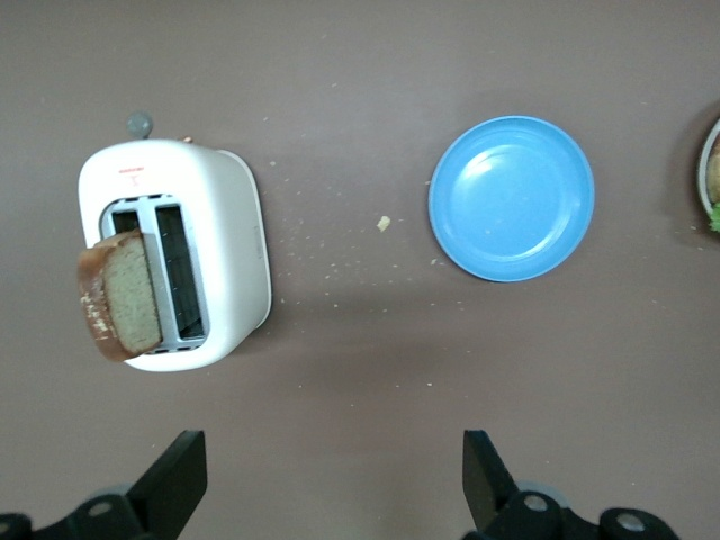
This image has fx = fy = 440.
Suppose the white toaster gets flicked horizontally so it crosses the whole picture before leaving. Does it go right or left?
right
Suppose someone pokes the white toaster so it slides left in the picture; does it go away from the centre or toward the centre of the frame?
away from the centre
